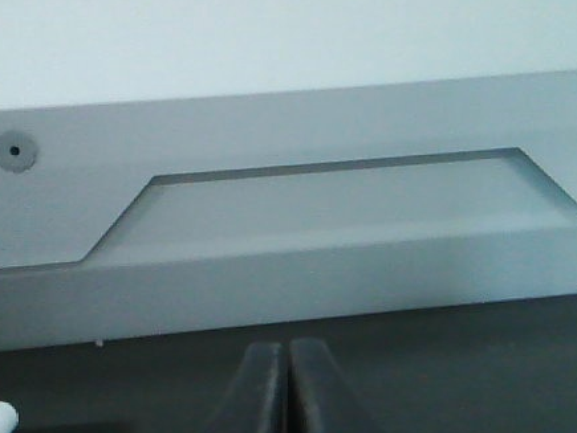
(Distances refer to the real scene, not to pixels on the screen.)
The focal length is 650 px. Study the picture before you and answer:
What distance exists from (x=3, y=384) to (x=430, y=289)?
59.5 centimetres

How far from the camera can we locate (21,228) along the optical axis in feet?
2.843

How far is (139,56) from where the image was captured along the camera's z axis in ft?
2.736

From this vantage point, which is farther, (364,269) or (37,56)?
(364,269)

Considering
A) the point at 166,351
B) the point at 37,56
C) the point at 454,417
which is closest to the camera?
the point at 454,417

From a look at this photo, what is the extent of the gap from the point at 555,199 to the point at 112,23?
25.88 inches

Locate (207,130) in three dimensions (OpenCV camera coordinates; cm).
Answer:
(-10.7, -11.4, 86.2)

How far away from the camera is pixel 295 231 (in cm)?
92.7

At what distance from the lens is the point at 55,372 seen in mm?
842

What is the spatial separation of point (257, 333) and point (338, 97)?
34.7 centimetres

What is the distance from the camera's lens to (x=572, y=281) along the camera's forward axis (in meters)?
0.990

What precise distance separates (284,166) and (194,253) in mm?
177

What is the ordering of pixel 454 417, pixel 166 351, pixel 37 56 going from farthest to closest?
1. pixel 166 351
2. pixel 37 56
3. pixel 454 417

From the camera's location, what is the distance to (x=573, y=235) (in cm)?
97.0

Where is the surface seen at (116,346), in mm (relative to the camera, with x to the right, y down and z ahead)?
(-241, 182, 913)

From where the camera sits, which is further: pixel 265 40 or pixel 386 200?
pixel 386 200

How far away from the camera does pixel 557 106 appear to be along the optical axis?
90.4 cm

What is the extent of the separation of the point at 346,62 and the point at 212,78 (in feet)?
0.581

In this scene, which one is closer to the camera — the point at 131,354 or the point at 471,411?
the point at 471,411

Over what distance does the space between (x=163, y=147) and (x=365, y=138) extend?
271 millimetres

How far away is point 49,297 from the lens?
91.4cm

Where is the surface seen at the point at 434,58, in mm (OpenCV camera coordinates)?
(194, -210, 874)

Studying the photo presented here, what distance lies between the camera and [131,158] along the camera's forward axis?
859mm
